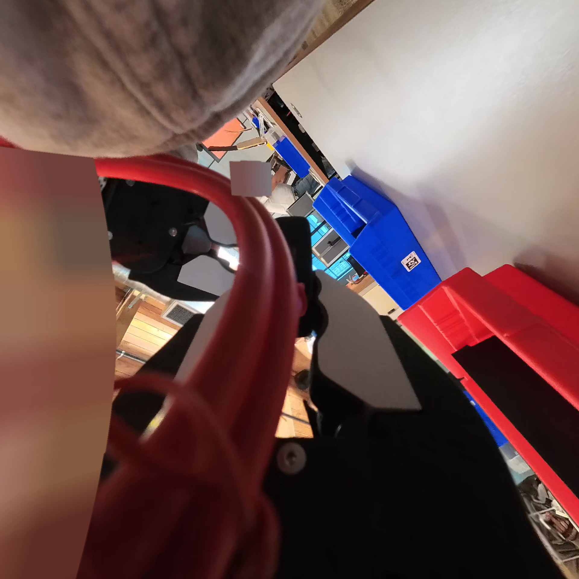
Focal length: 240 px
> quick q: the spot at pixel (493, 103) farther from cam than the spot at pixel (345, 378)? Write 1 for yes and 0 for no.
1
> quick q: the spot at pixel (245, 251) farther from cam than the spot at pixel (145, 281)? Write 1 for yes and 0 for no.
0
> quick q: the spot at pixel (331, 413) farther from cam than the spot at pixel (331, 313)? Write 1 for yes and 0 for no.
0
